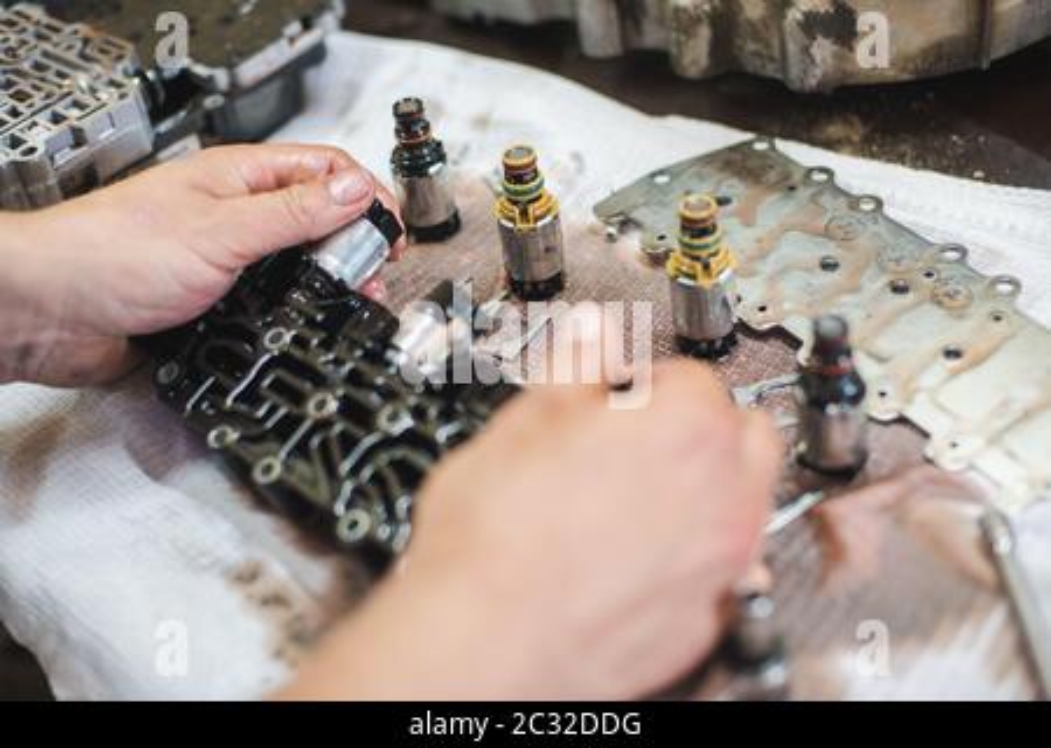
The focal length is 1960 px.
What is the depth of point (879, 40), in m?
0.87
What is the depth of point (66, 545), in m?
0.75
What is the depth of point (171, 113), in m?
0.91
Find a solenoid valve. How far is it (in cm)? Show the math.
Position in the image: (529, 227)
Endpoints: (517, 146), (540, 298)
Size in the image = √((540 - 517)² + (298 - 146)²) = 154 px
True size ≈ 6.3 cm
Distance from the camera = focal length × true size / size in the image = 1960 × 6.3 / 154 = 80.2 cm
